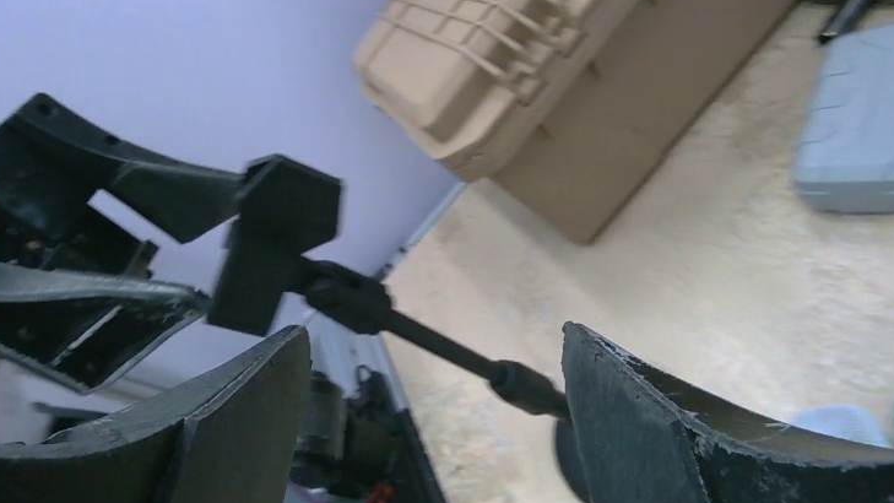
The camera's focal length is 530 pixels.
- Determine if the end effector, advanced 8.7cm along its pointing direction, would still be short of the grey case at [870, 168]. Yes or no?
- Yes.
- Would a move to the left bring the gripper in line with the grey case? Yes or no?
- No.
